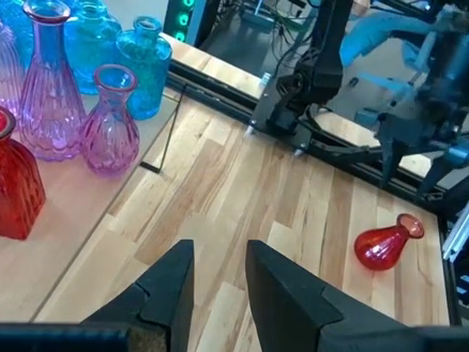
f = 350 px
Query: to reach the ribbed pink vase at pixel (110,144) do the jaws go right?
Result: Nope.
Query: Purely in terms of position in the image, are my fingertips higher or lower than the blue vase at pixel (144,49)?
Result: Lower.
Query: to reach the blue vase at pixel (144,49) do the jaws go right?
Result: Nope.
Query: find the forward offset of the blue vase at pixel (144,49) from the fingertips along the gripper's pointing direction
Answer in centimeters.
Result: ~30.3 cm.
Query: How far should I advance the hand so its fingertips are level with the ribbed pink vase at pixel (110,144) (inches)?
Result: ~8.8 in.
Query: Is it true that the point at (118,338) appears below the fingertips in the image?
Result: Yep.
